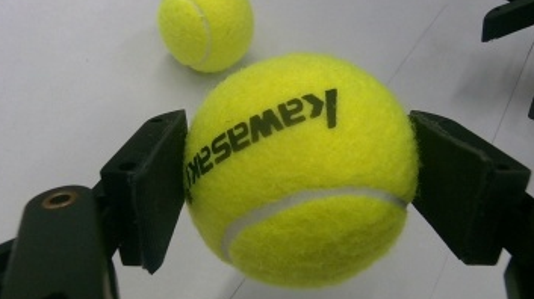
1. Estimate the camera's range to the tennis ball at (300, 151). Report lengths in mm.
79
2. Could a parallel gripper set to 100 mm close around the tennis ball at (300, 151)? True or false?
true
